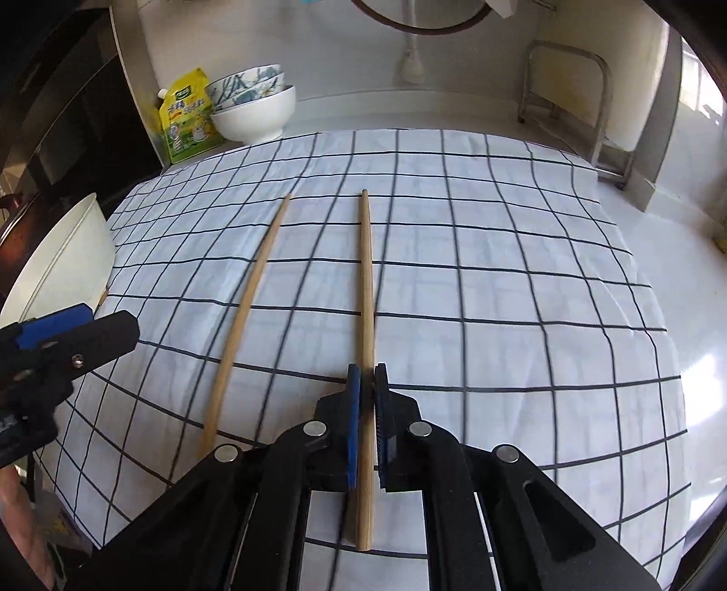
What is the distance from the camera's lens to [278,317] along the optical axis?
0.155m

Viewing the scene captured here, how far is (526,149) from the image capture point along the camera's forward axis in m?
0.218

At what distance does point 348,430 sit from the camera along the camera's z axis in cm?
7.8

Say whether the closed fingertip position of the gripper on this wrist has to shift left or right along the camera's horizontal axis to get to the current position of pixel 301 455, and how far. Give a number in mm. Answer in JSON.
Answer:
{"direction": "left", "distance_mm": 18}

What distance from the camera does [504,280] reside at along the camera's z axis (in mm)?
154

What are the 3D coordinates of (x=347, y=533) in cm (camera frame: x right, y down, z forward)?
(-0.7, 9.2, 8.8)

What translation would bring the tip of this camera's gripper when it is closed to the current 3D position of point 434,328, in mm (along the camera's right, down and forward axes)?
(34, -27, 12)

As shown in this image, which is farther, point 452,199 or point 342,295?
point 452,199

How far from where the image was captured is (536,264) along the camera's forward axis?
0.158 m

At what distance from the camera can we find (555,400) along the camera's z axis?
0.108 m

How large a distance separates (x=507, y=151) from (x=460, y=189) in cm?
8.5

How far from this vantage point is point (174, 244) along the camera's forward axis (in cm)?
21.7

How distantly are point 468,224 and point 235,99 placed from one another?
336 millimetres

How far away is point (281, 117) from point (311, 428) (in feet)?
1.326

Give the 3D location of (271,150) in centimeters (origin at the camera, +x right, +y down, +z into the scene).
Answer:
(-11.2, -19.1, 28.2)

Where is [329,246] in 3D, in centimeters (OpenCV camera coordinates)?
(-2.4, -4.3, 18.4)

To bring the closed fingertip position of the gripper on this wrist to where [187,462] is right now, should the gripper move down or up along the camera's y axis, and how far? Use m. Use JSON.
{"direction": "down", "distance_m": 0.042}

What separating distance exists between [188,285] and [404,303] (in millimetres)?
157

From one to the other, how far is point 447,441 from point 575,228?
0.696 feet

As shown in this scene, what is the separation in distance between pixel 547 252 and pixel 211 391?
9.00 inches

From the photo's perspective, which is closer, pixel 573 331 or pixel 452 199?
pixel 573 331

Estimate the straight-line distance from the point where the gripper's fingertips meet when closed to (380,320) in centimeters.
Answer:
3.6

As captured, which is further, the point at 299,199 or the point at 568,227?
the point at 299,199

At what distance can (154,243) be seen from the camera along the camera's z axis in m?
0.227

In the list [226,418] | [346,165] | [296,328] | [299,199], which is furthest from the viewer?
[346,165]

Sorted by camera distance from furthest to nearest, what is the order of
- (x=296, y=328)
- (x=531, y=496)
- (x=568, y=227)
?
(x=568, y=227), (x=296, y=328), (x=531, y=496)

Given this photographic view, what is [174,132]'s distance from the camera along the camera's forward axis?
0.356 metres
